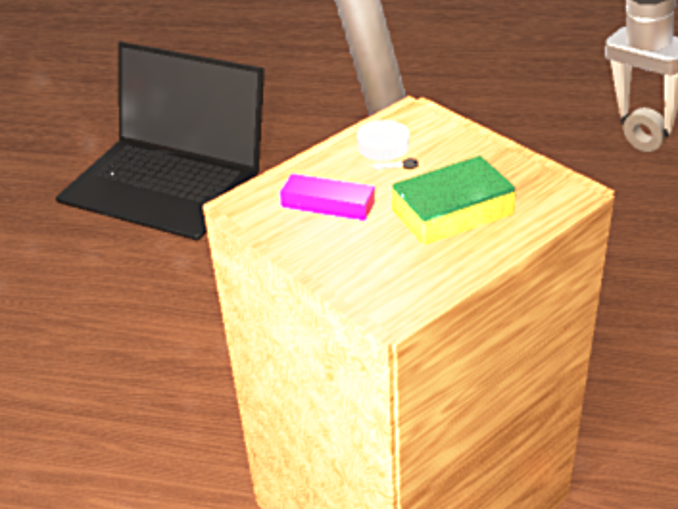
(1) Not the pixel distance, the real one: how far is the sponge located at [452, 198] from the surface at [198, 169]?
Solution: Roughly 1.02 meters.
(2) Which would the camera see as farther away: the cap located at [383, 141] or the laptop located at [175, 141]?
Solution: The laptop.
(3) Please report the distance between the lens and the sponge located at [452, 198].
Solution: Roughly 0.92 meters.
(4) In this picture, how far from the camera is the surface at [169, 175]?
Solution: Roughly 1.86 meters.
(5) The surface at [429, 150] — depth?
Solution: Roughly 1.04 meters.
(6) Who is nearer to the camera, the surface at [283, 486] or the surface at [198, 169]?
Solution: The surface at [283, 486].
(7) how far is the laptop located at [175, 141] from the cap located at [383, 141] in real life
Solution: Roughly 0.95 meters.
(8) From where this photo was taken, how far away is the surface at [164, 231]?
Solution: Roughly 1.74 meters.
